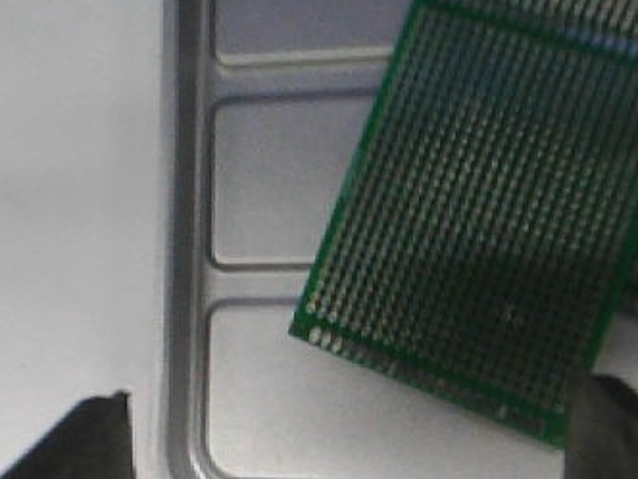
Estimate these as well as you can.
[INFO] true distance pixel x=521, y=370 to pixel x=327, y=22: 0.084 m
[INFO] pixel x=327, y=22 camera depth: 0.204 m
[INFO] pixel x=89, y=235 distance from lens: 0.213 m
[INFO] range to pixel x=400, y=422: 0.191 m
